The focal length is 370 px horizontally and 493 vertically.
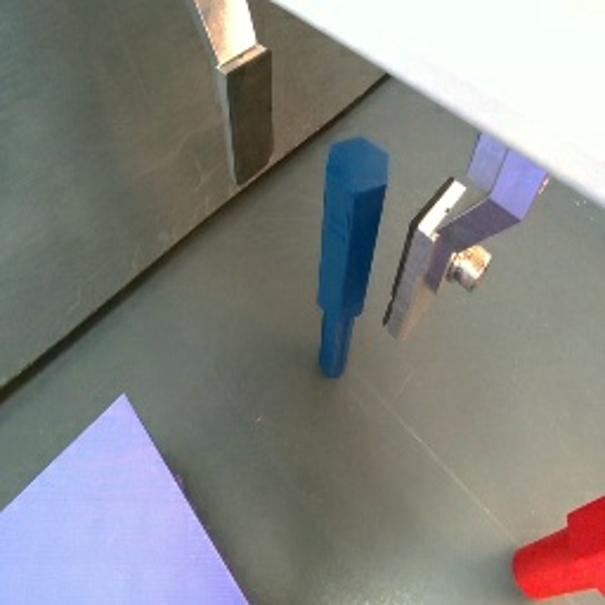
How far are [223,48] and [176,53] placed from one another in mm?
122

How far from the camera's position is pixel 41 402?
0.628ft

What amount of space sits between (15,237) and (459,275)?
0.21 metres

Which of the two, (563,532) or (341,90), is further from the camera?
(341,90)

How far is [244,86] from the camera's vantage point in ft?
0.42

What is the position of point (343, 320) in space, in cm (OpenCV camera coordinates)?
(2.1, 0.5, 16.1)

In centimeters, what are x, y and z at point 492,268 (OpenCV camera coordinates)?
(12.4, -1.7, 23.1)

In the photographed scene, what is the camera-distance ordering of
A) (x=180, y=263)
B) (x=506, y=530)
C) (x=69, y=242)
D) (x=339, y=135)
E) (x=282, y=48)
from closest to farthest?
1. (x=506, y=530)
2. (x=69, y=242)
3. (x=180, y=263)
4. (x=282, y=48)
5. (x=339, y=135)

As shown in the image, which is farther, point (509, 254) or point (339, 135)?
point (339, 135)

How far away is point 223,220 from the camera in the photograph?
24.9cm

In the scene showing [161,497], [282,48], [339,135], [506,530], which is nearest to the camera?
[161,497]

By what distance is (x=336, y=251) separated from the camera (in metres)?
0.14

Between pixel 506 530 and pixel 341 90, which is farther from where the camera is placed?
pixel 341 90

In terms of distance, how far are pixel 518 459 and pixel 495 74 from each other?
16.2 cm

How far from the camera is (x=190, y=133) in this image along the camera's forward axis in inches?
9.04

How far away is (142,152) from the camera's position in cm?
21.5

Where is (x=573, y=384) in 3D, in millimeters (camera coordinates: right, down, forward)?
(149, 32, 196)

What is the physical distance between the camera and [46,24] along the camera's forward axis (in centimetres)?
18.8

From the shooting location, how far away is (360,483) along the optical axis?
6.83 inches

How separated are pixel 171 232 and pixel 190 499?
118 millimetres

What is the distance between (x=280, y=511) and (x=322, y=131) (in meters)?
0.22

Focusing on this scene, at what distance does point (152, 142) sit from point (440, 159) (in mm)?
204

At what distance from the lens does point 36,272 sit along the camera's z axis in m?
0.19
